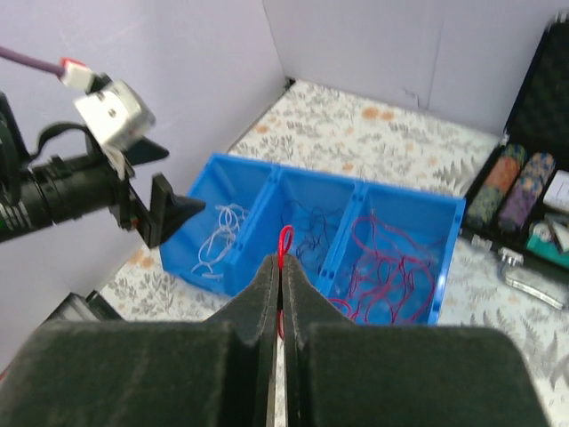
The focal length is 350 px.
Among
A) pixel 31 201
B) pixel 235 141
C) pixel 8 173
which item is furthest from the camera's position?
pixel 235 141

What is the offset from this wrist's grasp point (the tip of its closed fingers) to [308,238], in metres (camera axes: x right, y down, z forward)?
(0.045, 0.021, 0.503)

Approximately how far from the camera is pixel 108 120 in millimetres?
273

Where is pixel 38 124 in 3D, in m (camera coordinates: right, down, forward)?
(-0.391, -0.147, 0.548)

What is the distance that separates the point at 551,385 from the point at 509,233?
21.9 cm

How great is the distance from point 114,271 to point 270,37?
666 millimetres

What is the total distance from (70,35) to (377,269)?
0.614m

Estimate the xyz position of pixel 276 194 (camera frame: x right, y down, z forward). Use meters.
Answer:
(-0.015, -0.040, 0.609)

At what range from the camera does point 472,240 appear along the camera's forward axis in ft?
1.842

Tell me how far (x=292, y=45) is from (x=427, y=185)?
478 millimetres

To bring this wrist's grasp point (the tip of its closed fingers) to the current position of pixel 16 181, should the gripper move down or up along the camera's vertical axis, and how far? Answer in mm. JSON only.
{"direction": "up", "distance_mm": 48}

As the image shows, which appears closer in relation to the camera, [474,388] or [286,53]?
[474,388]

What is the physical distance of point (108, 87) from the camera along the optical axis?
28.1 centimetres

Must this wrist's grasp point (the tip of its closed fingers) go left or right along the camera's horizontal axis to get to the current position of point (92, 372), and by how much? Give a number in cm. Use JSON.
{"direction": "left", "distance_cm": 1.6}

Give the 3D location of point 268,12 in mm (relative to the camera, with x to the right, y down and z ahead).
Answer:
(-39, -481, 816)

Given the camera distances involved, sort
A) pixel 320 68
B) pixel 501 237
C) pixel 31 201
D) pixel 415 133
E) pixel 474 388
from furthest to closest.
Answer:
pixel 320 68, pixel 415 133, pixel 501 237, pixel 31 201, pixel 474 388

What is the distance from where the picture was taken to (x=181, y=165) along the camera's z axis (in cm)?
81.1

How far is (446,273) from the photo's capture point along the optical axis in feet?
1.491

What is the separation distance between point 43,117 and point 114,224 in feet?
0.835

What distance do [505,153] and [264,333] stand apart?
26.81 inches

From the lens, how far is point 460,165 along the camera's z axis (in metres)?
0.667

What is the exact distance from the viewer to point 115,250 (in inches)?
30.03

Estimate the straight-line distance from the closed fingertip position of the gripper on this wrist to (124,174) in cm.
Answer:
22.7

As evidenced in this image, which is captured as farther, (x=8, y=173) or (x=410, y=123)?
(x=410, y=123)

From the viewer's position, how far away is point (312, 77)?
893 millimetres

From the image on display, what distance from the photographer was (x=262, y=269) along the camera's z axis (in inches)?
4.87

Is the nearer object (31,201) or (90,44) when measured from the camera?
(31,201)
